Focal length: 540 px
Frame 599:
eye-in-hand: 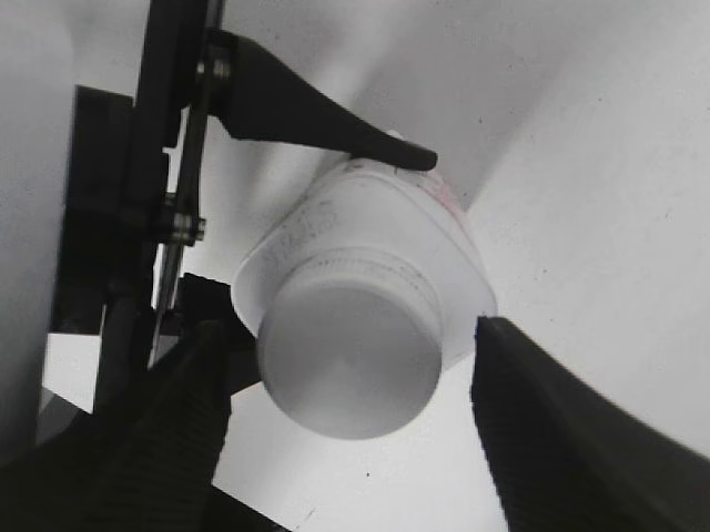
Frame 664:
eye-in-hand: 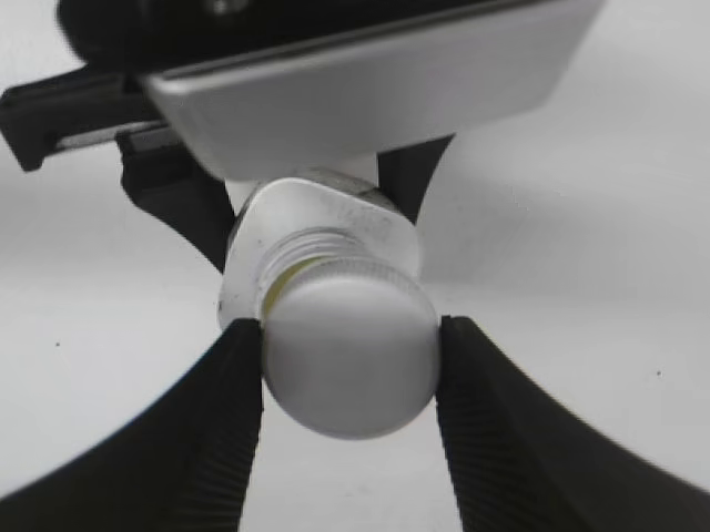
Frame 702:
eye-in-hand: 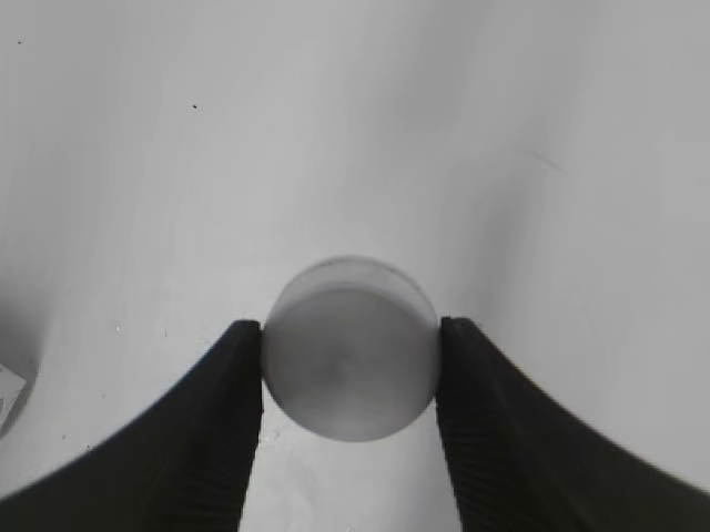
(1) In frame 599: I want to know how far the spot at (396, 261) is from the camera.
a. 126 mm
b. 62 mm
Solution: a
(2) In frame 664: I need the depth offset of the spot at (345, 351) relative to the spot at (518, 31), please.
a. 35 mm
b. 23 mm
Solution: a
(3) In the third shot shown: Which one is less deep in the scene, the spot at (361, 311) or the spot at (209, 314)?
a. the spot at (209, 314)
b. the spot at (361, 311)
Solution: b
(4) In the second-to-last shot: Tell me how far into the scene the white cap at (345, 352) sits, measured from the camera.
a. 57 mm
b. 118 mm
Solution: b
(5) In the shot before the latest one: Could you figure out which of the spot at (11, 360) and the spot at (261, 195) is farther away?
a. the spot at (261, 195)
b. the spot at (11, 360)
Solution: b
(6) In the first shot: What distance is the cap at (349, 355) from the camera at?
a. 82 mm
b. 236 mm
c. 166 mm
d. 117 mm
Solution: d
